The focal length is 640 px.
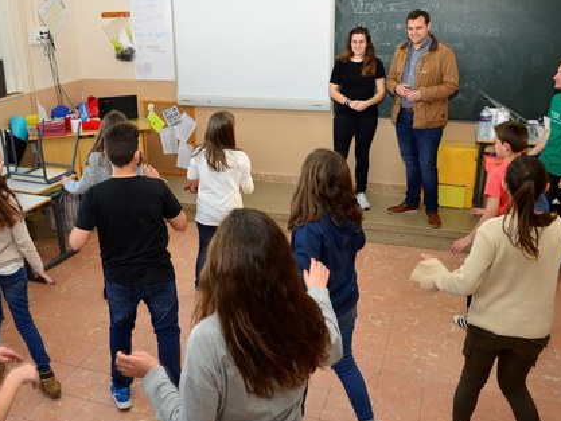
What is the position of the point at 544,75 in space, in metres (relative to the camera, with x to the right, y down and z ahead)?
(2.11, -1.08, 5.26)

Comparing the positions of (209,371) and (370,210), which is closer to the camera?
(209,371)

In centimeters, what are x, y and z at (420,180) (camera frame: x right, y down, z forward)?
(117, -25, 544)

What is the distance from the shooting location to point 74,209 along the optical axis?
5.23m

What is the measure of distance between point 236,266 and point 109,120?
2.36 metres

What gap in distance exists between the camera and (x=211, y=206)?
3762 millimetres

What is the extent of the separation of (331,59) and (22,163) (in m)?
2.95

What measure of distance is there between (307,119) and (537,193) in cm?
385

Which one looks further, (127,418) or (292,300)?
(127,418)

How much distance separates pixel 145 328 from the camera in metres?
3.95

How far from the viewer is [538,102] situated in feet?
17.5

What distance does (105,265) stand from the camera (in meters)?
2.84

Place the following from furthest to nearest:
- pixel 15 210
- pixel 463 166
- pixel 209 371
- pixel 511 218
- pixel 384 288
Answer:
pixel 463 166 > pixel 384 288 > pixel 15 210 > pixel 511 218 > pixel 209 371

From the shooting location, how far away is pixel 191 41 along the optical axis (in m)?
6.15

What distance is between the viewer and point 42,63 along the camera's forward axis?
19.6 ft

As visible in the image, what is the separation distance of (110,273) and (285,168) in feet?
11.9

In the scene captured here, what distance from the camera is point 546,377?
11.4 ft

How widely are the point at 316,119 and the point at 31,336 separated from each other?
3561 mm

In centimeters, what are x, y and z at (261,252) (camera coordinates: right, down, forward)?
(-4, 9, 142)

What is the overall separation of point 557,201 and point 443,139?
4.29 ft

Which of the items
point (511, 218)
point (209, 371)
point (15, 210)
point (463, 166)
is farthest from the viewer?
point (463, 166)

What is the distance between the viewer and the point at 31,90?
230 inches

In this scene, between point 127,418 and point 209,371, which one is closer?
point 209,371
